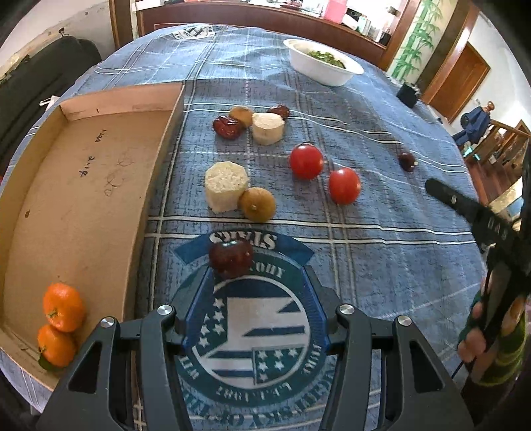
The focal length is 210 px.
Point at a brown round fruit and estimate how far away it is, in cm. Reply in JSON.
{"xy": [257, 204], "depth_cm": 14.6}
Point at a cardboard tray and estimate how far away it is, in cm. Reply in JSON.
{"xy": [93, 171], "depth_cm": 15.4}
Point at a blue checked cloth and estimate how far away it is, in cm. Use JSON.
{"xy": [395, 253], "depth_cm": 16.7}
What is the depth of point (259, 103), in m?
0.233
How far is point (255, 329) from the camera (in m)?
0.127
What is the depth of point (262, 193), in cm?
14.8
